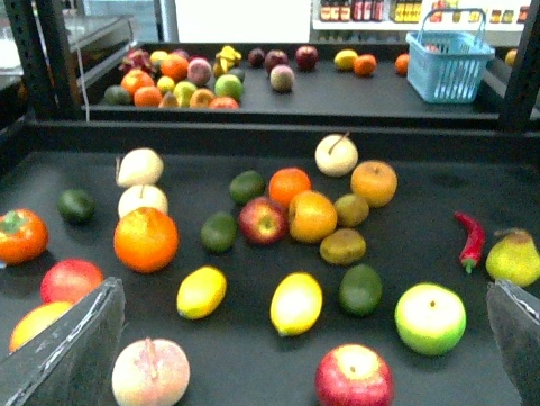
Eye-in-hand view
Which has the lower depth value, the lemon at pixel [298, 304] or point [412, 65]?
lemon at pixel [298, 304]
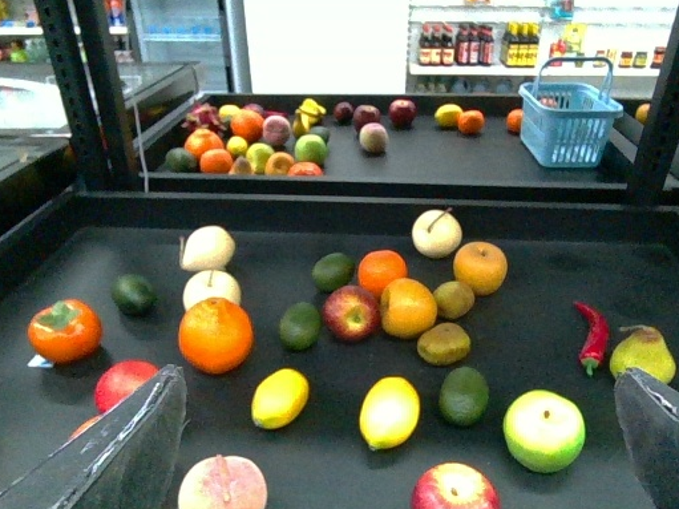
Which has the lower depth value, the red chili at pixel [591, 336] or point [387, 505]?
point [387, 505]
